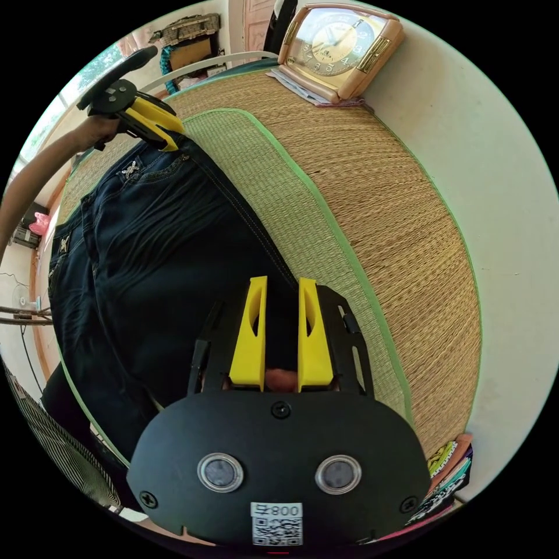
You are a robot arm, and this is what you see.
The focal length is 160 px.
[request] distance from camera to the spot at (314, 140)? Tell me briefly.
[reply] The spot at (314, 140) is at a depth of 21.4 centimeters.
[request] i need the depth for the spot at (173, 321)
Tell me briefly.
[reply] The depth of the spot at (173, 321) is 18.0 centimeters.
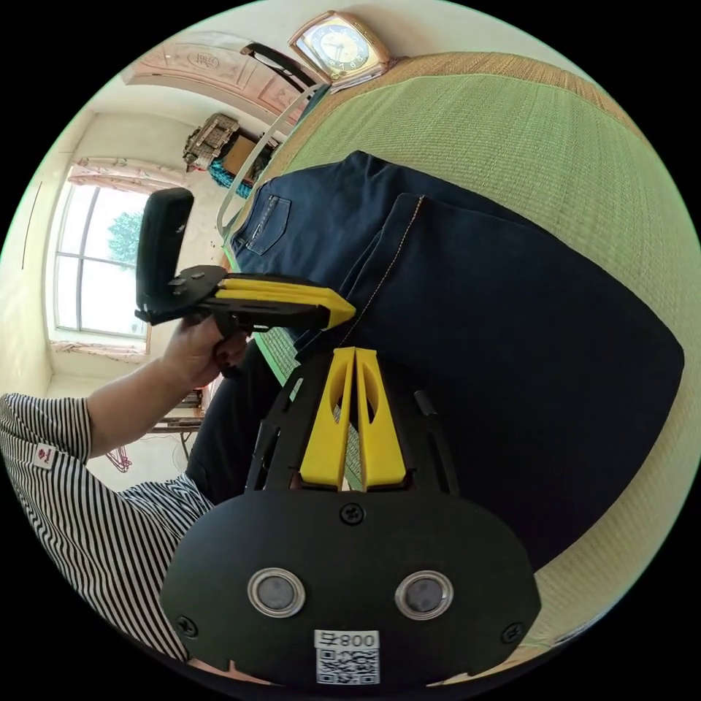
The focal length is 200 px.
[request] distance from camera to the spot at (201, 369)? Tell me briefly.
[reply] The spot at (201, 369) is at a depth of 15.6 centimeters.
[request] i need the depth for the spot at (447, 387)
Tell me briefly.
[reply] The depth of the spot at (447, 387) is 15.3 centimeters.
